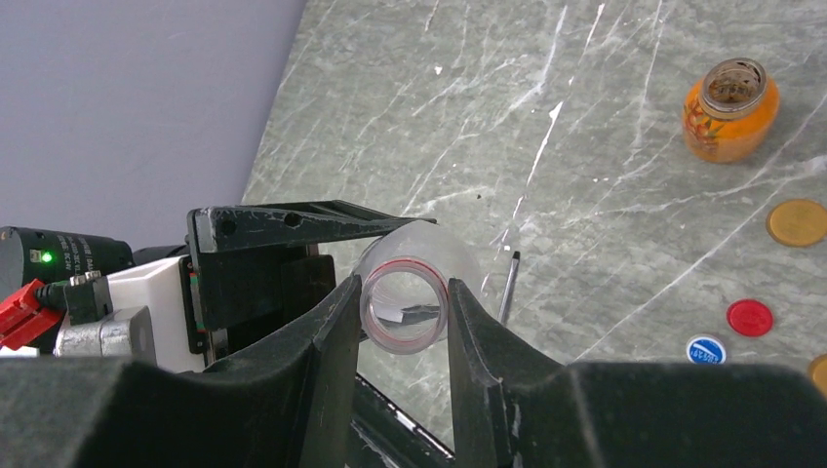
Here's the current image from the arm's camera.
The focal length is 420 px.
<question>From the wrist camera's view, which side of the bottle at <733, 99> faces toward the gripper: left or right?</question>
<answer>Left.</answer>
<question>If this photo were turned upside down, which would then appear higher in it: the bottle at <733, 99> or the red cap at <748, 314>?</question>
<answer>The red cap.</answer>
